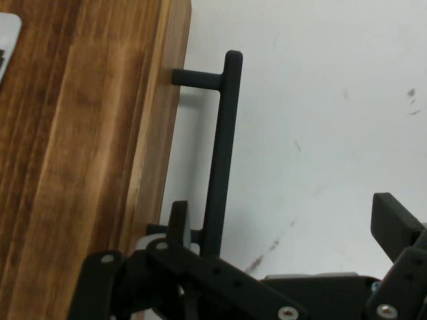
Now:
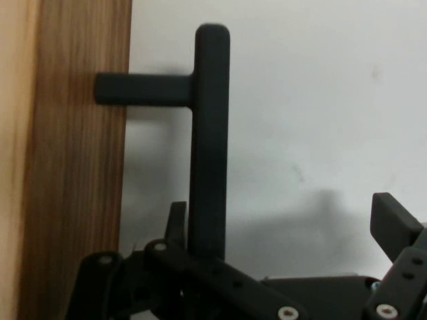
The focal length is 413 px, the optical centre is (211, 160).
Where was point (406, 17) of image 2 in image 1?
[370, 66]
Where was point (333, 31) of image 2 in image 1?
[329, 69]
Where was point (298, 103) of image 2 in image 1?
[306, 106]
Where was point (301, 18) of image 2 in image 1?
[311, 60]
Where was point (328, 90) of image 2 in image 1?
[323, 101]
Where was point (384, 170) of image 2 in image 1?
[351, 147]
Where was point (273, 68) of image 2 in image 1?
[293, 86]
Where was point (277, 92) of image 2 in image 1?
[294, 99]
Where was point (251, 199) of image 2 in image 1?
[274, 156]
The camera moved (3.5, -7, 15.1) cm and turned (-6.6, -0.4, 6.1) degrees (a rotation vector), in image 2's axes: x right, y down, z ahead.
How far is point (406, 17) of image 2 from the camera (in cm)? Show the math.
Match in image 1: (370, 66)
Lens distortion: small
Without the rotation = (370, 66) rotated by (6.6, 0.4, -6.1) degrees = (365, -3)
Shift in x = 365 - 406 = -41 px
Pixels from centre = 365 - 211 = 154 px
Depth = (focal length * move right - pixels from centre * move ahead) / shift = (413 * 3.5 - 154 * 15.1) / (-41) = (1445.5 - 2325.4) / (-41) = -879.9 / (-41) = 21.5 cm
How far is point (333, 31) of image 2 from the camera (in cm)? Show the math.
Match in image 1: (329, 69)
Lens distortion: small
Without the rotation = (329, 69) rotated by (6.6, 0.4, -6.1) degrees = (323, 5)
Shift in y = 5 - 31 = -26 px
Pixels from centre = 5 - 160 = -155 px
Depth = (focal length * move down - pixels from centre * move ahead) / shift = (413 * (-7) - (-155) * 15.1) / (-26) = (-2891 - (-2340.5)) / (-26) = -550.5 / (-26) = 21.2 cm
